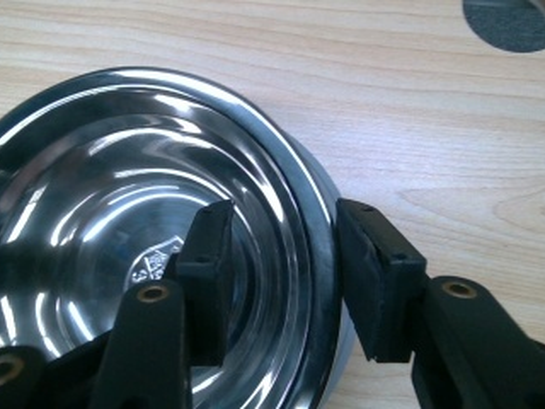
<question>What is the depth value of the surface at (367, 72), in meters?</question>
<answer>approximately 0.179 m</answer>
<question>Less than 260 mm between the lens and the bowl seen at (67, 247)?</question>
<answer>yes</answer>
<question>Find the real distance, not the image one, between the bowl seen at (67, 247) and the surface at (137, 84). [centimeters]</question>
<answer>approximately 7.6 cm</answer>
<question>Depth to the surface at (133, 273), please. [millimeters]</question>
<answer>approximately 148 mm</answer>
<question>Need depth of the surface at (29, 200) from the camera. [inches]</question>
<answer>approximately 5.0 in</answer>
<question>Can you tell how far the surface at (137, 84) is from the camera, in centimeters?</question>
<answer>approximately 10.6 cm</answer>
